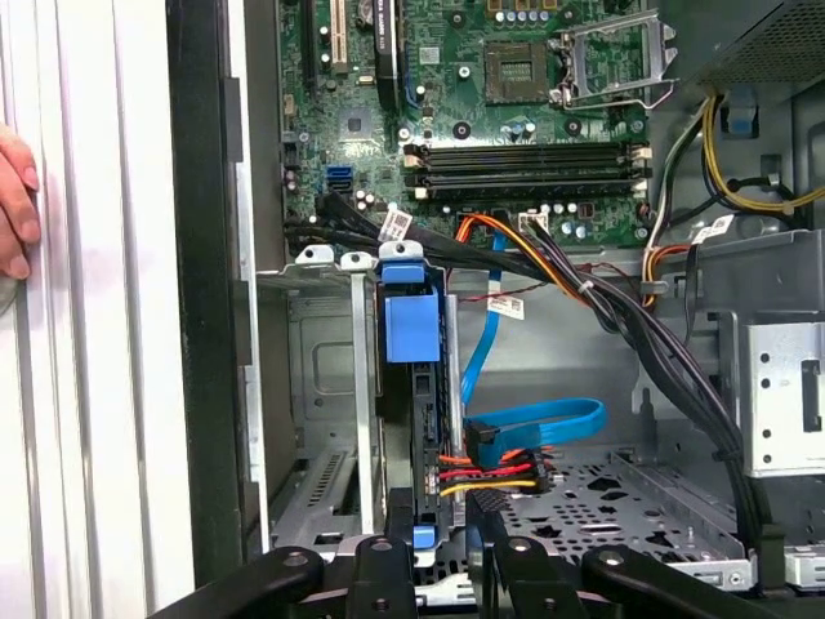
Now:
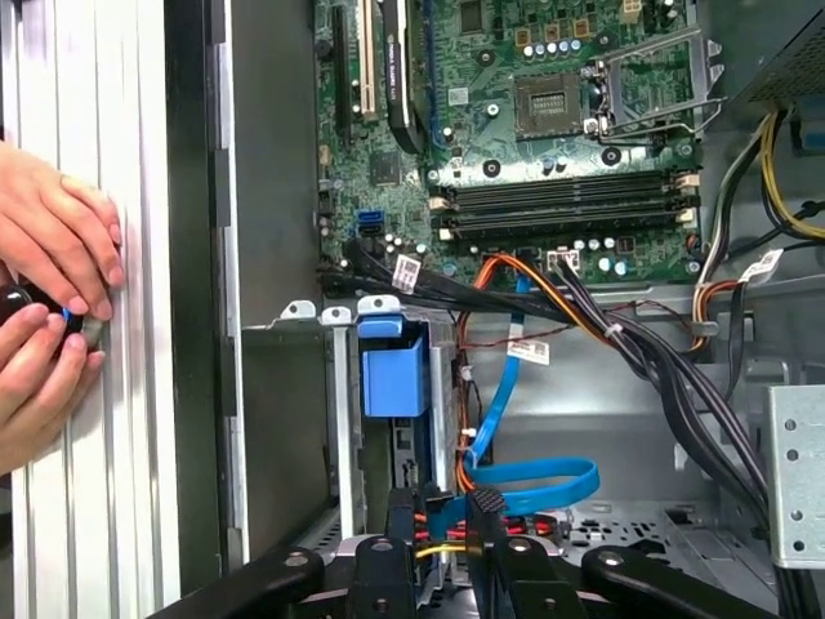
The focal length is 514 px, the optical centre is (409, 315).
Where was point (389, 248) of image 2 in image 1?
[361, 205]
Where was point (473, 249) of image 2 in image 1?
[446, 209]
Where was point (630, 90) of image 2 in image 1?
[591, 66]
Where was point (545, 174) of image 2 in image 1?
[513, 140]
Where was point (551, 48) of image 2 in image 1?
[521, 16]
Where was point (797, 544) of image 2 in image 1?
[766, 458]
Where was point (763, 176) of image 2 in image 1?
[704, 152]
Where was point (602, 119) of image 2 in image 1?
[566, 90]
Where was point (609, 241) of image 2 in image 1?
[571, 206]
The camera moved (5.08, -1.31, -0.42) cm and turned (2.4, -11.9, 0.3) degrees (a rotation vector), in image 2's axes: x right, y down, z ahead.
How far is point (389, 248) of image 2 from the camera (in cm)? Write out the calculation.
In image 1: (361, 205)
Lens distortion: small
Corrected for the turn = (361, 205) rotated by (-2.4, 11.9, -0.3) degrees = (468, 227)
Disparity in x = 468 - 389 = 79 px
Pixels from centre = 468 - 409 = 59 px
Depth = (focal length * move right - pixels from centre * move ahead) / disparity = (514 * 5.08 - 59 * (-0.42)) / 79 = (2611.12 - (-24.78)) / 79 = 2635.9 / 79 = 33.4 cm
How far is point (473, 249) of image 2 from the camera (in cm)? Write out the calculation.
In image 1: (446, 209)
Lens distortion: small
Corrected for the turn = (446, 209) rotated by (-2.4, 11.9, -0.3) degrees = (555, 227)
Disparity in x = 555 - 473 = 82 px
Pixels from centre = 555 - 409 = 146 px
Depth = (focal length * move right - pixels from centre * move ahead) / disparity = (514 * 5.08 - 146 * (-0.42)) / 82 = (2611.12 - (-61.32)) / 82 = 2672.44 / 82 = 32.6 cm
